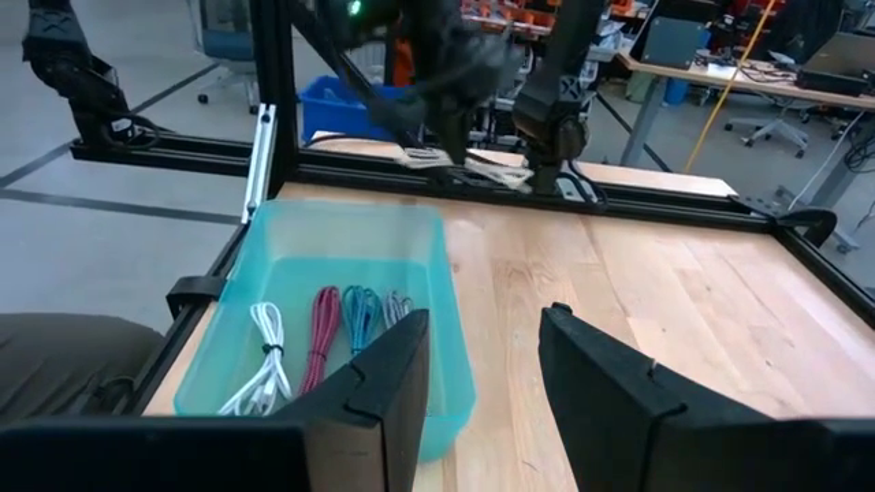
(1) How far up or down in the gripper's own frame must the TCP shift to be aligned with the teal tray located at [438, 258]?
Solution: Down 11.8cm.
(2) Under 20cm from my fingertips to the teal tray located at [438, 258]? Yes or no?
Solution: No.
